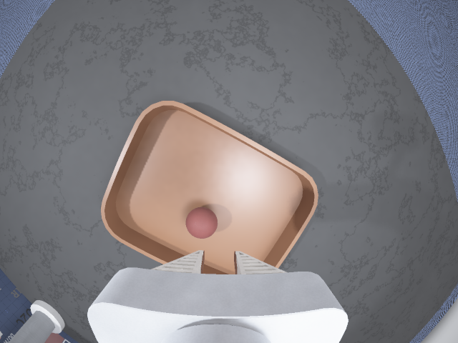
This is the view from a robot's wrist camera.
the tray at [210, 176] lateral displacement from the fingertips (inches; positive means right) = -0.5
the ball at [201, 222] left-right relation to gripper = left
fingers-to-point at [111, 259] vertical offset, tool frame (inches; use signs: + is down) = 3.8
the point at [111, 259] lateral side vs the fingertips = left
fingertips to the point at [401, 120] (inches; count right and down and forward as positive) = (12.6, -5.1, 6.2)
